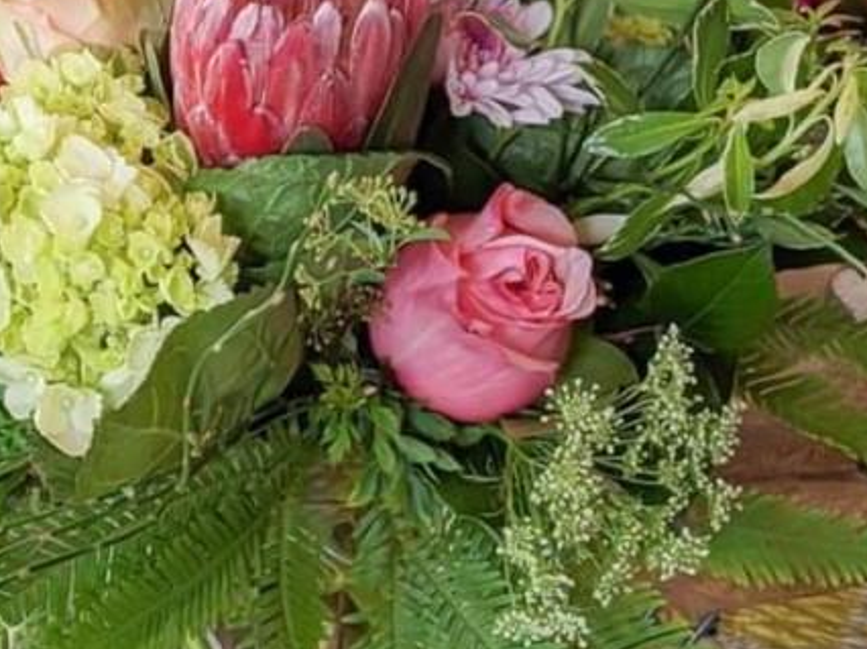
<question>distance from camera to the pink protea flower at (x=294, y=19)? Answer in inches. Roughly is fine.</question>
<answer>37 inches.</answer>
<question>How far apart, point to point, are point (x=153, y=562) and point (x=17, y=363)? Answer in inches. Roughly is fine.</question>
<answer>3 inches.</answer>
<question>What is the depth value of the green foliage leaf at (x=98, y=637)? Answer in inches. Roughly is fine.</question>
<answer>36 inches.</answer>
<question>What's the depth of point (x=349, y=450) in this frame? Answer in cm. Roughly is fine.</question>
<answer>96 centimeters.</answer>
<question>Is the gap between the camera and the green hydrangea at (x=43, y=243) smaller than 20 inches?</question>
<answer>No.</answer>
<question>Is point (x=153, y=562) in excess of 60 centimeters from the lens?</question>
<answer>Yes.</answer>
